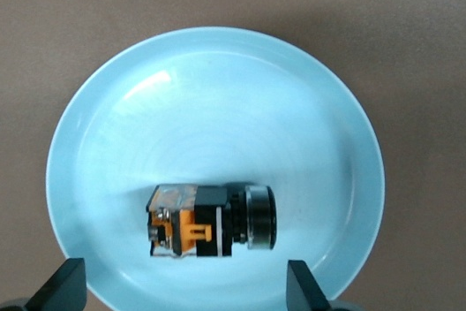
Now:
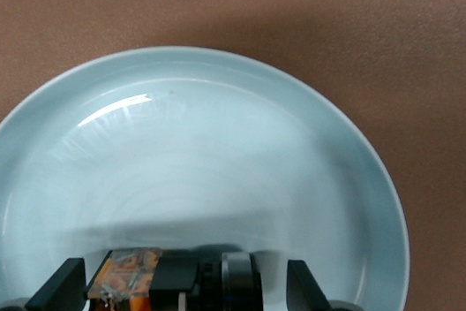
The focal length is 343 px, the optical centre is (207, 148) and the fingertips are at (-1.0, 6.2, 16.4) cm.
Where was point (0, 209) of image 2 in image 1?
[74, 151]
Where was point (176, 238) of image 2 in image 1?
[209, 176]
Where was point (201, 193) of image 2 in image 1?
[229, 141]
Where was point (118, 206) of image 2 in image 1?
[165, 150]
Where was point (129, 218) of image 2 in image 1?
[173, 160]
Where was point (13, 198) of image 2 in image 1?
[84, 143]
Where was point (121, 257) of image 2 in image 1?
[166, 189]
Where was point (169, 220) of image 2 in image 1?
[204, 161]
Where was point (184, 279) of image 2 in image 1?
[219, 197]
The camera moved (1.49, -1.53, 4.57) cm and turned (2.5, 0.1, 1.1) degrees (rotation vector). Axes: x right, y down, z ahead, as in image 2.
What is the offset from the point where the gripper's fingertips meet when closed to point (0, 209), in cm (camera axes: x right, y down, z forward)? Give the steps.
Match in image 1: (74, 151)
Lens distortion: small
Without the rotation = (74, 151) rotated by (-2.5, -0.1, -1.1) degrees = (73, 169)
Disparity in x = 73 - 0 = 73 px
Pixels from centre = 73 - 207 = -134 px
Depth = (focal length · move right - pixels from centre · move ahead) / disparity = (343 · 1.49 - (-134) · 4.57) / 73 = (511.07 - (-612.38)) / 73 = 1123.45 / 73 = 15.4 cm
Right of the camera = (x - centre x) · depth / focal length = (0 - 207) · 15.4 / 343 = -9.3 cm
Down from the camera = (y - centre y) · depth / focal length = (209 - 148) · 15.4 / 343 = 2.7 cm
Offset = (right, down, depth) - fingertips = (-9.3, 2.7, 15.4) - (-1.0, 6.2, 16.4) = (-8.3, -3.5, -1.0) cm
Would closing now pinch that exact spot? no
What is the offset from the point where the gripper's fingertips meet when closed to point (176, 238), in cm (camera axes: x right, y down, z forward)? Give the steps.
Match in image 1: (209, 176)
Lens distortion: small
Without the rotation = (209, 176) rotated by (-2.5, -0.1, -1.1) degrees = (209, 191)
Disparity in y = 191 - 238 = -47 px
Pixels from centre = 191 - 148 = 43 px
Depth = (focal length · move down - pixels from centre · move ahead) / disparity = (343 · (-1.53) - 43 · 4.57) / (-47) = (-524.79 - 196.51) / (-47) = -721.3 / (-47) = 15.3 cm
Right of the camera = (x - centre x) · depth / focal length = (176 - 207) · 15.3 / 343 = -1.4 cm
Down from the camera = (y - centre y) · depth / focal length = (238 - 148) · 15.3 / 343 = 4.0 cm
Offset = (right, down, depth) - fingertips = (-1.4, 4.0, 15.3) - (-1.0, 6.2, 16.4) = (-0.4, -2.2, -1.1) cm
Would closing now pinch that exact spot? no
